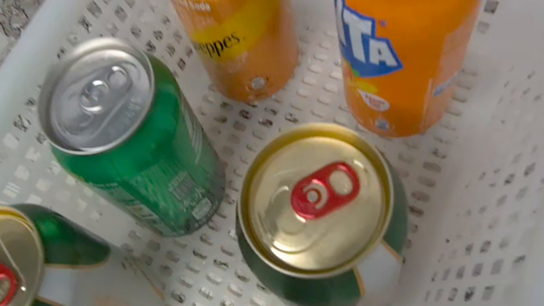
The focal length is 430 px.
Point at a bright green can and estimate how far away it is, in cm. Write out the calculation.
Location: (120, 125)
Edges: (98, 190), (175, 79)
Span in pixels = √((175 − 98)² + (190 − 79)²) = 135 px
True span ≈ 5.7 cm
Depth = focal length × true span / span in pixels = 430 × 5.7 / 135 = 18.2 cm
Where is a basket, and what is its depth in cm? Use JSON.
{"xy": [508, 173], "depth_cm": 19.9}
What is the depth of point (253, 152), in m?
0.291
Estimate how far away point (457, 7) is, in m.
0.173
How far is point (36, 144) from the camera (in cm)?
22.9
